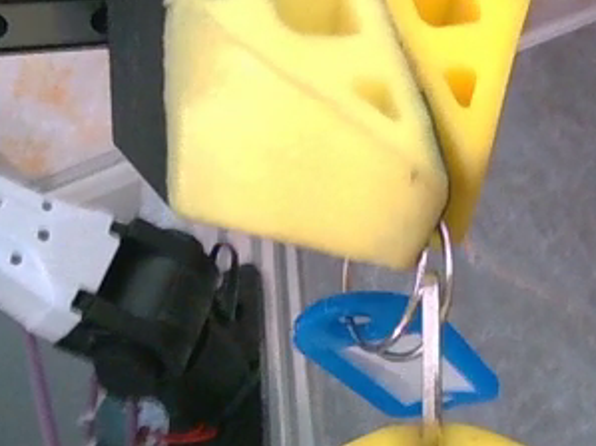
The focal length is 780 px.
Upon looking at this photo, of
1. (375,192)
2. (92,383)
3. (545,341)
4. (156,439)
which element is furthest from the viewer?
(92,383)

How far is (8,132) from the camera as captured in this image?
0.788 meters

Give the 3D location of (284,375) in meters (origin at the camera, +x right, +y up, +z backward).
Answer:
(-0.007, -0.103, -0.546)

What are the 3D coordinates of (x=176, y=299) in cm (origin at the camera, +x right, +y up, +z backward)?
(-6.7, -4.3, -46.5)

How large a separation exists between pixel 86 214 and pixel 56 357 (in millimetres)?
246

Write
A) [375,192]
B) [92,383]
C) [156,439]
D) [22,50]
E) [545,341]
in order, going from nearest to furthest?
[375,192]
[22,50]
[545,341]
[156,439]
[92,383]

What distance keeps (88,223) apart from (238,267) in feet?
0.606

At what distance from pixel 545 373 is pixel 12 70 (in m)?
0.536

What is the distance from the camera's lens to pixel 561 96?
0.588 m

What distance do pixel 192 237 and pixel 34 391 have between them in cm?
22.6

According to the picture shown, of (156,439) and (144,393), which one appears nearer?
(144,393)

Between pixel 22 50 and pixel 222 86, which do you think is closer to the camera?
pixel 222 86

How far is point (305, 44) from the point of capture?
0.088 meters

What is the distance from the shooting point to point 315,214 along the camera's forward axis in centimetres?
9.5

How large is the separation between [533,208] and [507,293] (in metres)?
0.071

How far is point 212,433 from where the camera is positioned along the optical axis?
1.742 ft

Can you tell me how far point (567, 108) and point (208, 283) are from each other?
301 millimetres

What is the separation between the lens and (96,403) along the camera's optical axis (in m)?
0.610

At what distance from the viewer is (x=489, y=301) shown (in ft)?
1.660

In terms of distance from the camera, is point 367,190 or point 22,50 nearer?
point 367,190

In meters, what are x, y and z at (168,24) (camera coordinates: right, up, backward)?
(-0.015, 0.023, -0.093)

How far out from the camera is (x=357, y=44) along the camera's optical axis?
0.091 meters

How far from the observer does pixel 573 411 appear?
1.425 feet
